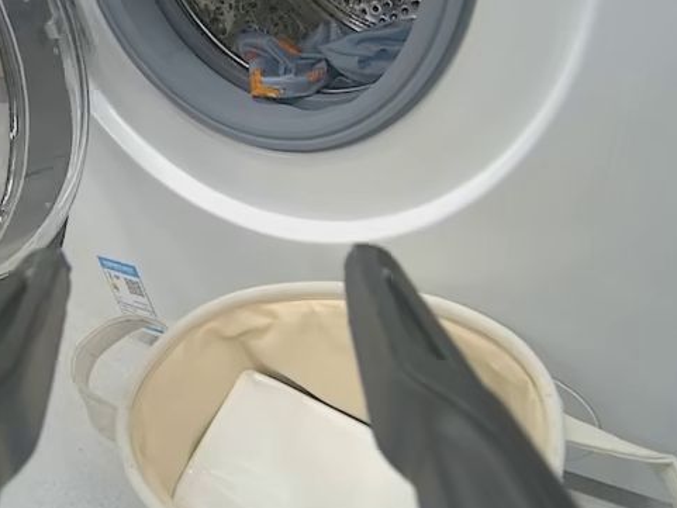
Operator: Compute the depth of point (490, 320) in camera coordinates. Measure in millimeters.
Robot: 532 mm
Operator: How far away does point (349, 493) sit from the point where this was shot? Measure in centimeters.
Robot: 59.2 cm
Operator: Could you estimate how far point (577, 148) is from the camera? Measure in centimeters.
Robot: 44.7 cm
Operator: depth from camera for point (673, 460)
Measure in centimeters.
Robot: 48.7 cm
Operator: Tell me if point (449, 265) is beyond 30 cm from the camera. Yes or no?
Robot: yes
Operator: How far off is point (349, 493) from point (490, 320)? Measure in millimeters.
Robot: 187 mm
